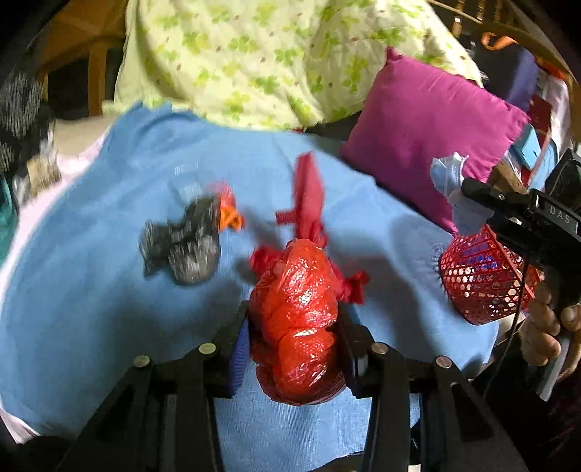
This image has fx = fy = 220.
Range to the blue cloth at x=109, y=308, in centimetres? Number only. 17.4
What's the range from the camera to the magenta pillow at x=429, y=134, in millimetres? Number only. 344
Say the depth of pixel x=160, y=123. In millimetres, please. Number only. 452
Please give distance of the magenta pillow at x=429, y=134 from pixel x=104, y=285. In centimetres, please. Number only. 59.0
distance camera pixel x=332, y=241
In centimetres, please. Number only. 30.7
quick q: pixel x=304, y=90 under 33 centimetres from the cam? no
